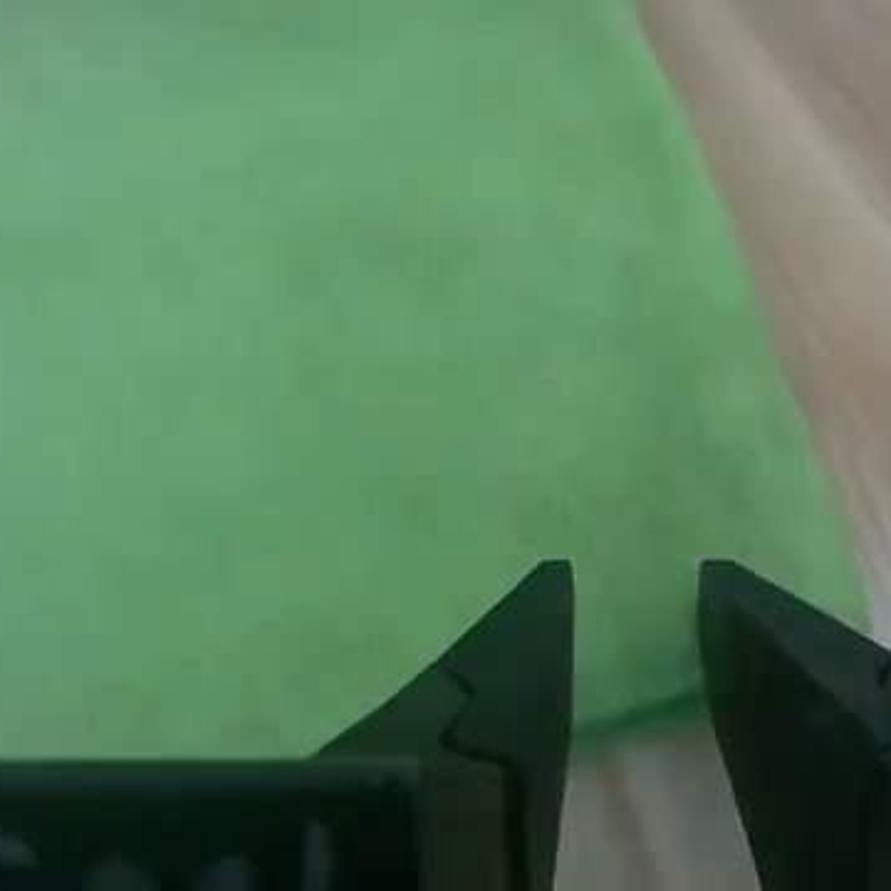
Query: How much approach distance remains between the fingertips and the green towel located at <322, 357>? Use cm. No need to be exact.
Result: I'd say 5 cm.
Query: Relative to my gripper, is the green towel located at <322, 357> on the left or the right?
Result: From what I can see, left.
